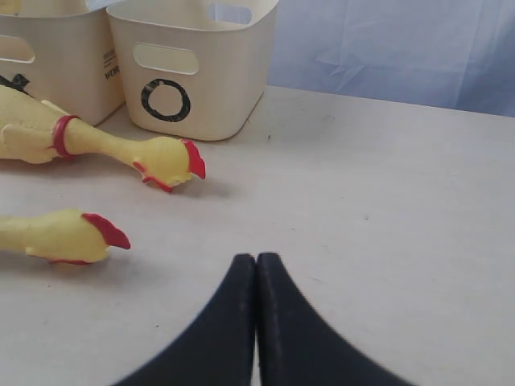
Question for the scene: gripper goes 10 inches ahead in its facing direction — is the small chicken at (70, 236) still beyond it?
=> No
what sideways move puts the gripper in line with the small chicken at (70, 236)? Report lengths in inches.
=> left by 5.4
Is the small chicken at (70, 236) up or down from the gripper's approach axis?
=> down
